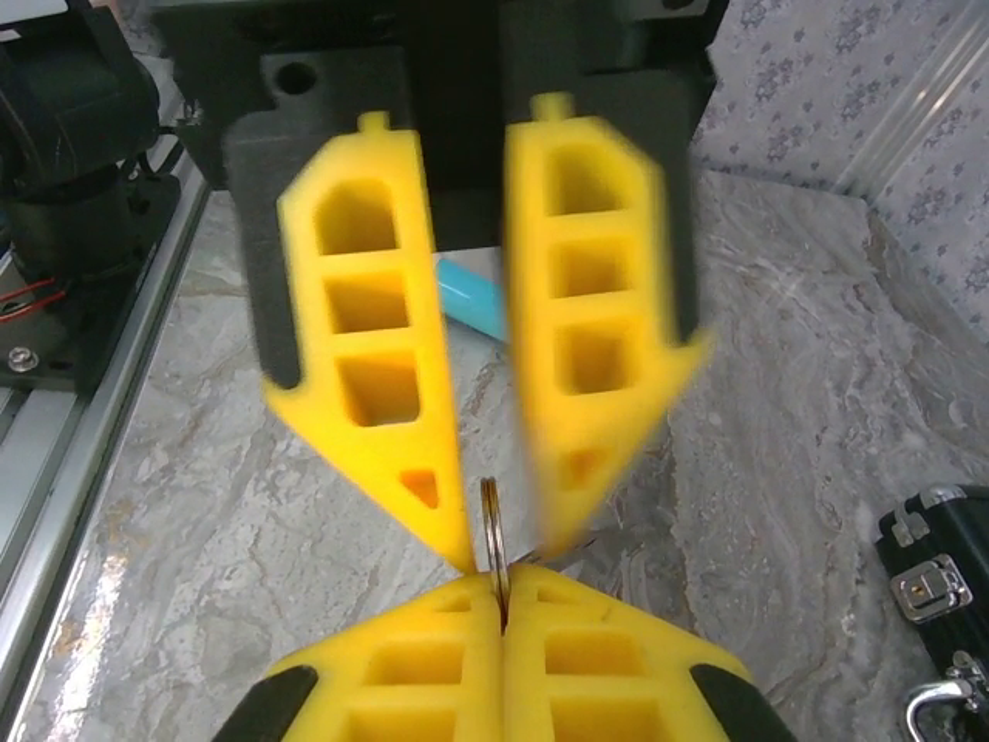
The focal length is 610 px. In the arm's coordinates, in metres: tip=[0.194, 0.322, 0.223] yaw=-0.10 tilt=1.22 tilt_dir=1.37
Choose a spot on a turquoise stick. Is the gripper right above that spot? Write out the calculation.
Turquoise stick: pixel (472, 302)
Spot straight below the gripper: (503, 600)
Offset right in the picture ≈ 0.027 m (measured parallel to the ground, though from here the point appears left of the landing spot)
Offset up in the picture ≈ 0.272 m
Picture right, in the arm's axes = (cos(yaw), sin(yaw)) = (cos(-0.10), sin(-0.10)) = (0.995, -0.100)
Picture up, in the arm's axes = (-sin(yaw), cos(yaw)) = (0.100, 0.995)
Move = offset right * picture right + offset up * picture up = 0.027 * (0.995, -0.100) + 0.272 * (0.100, 0.995) = (0.054, 0.268) m
Goal = tip + move = (0.194, 0.322) + (0.054, 0.268) = (0.248, 0.590) m
Distance to move = sqrt(0.054^2 + 0.268^2) = 0.273 m
Lined up (within 0.02 m)? 0.273 >= 0.02, so no
